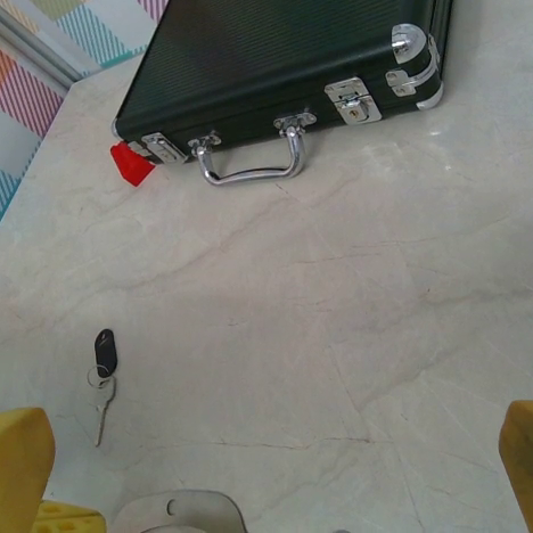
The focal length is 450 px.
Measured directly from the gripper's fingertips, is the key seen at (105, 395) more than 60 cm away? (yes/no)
no
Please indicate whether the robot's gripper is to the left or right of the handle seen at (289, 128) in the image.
left
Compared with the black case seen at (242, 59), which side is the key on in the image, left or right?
left
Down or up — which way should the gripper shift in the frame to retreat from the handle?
down
